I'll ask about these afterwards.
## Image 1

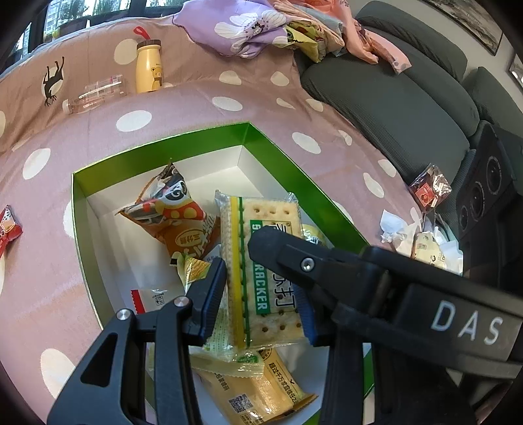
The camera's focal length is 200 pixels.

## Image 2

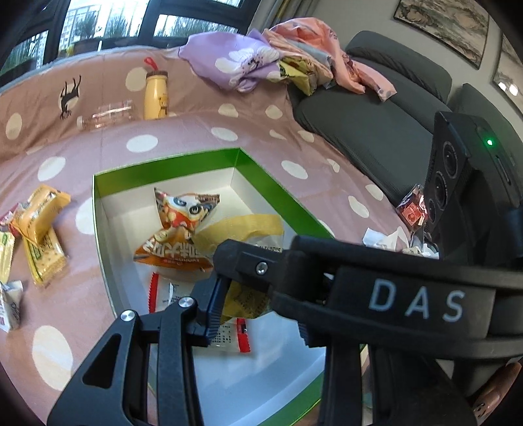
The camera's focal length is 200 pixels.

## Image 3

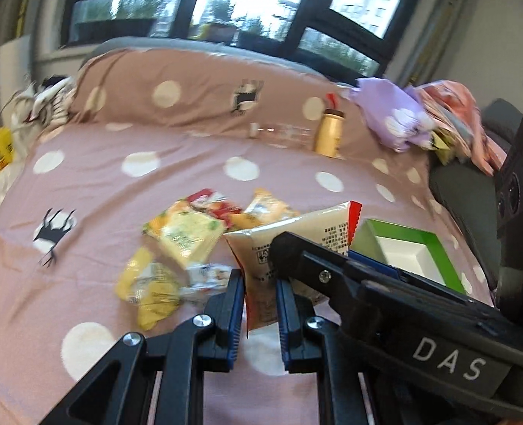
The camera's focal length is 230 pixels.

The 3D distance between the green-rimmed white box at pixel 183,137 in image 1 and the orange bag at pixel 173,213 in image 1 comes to 3 inches.
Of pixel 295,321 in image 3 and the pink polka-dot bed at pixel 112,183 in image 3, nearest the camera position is pixel 295,321 in image 3.
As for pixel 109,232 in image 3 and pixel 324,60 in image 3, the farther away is pixel 324,60 in image 3.
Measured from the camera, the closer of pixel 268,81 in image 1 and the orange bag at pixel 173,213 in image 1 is the orange bag at pixel 173,213 in image 1.
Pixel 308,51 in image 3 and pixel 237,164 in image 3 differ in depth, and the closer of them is pixel 237,164 in image 3.
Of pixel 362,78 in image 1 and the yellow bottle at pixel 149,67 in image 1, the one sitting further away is pixel 362,78 in image 1.
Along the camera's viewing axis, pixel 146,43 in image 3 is 18 inches out.
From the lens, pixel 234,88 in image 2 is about 21 inches away.
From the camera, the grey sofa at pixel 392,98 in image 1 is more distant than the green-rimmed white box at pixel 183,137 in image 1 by 12 inches.
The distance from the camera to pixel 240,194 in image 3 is 16 inches.
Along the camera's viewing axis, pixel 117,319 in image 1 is 2 inches out.
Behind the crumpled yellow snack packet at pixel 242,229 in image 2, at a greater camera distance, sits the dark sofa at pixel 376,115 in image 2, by 19 inches.
